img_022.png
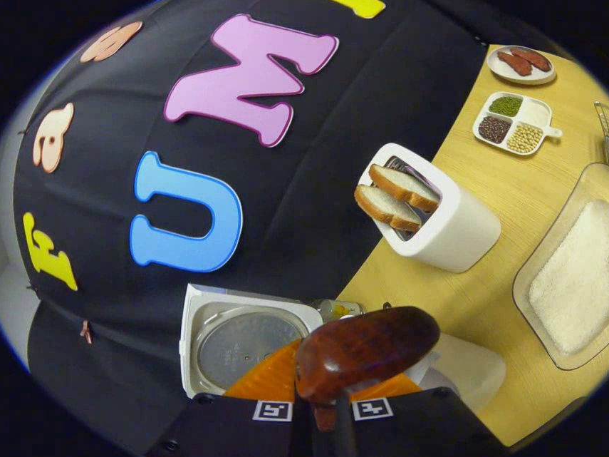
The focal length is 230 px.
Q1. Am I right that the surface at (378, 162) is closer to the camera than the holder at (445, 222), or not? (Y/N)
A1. N

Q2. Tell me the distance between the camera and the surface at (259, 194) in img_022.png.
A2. 50.6 centimeters

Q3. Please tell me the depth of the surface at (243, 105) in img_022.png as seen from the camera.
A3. 40.7 centimeters

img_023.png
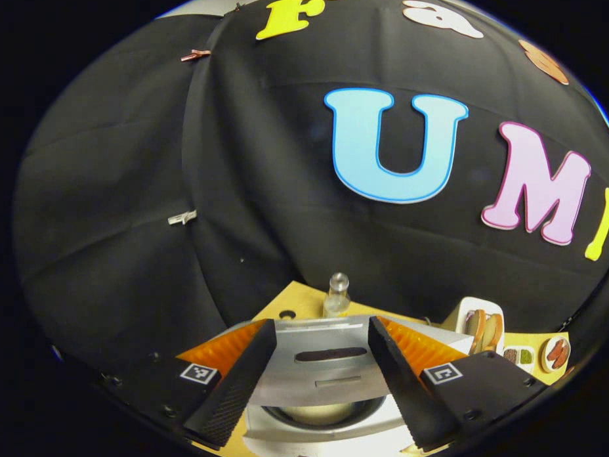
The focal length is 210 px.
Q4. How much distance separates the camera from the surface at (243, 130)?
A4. 50.4 centimeters

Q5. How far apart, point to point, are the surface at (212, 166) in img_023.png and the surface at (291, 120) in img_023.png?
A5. 29.7 centimeters

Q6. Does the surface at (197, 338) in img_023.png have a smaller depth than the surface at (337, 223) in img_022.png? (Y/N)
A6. N

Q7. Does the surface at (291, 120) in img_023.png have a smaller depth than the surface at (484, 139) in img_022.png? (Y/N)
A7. N

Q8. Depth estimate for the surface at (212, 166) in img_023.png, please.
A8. 59.1 centimeters

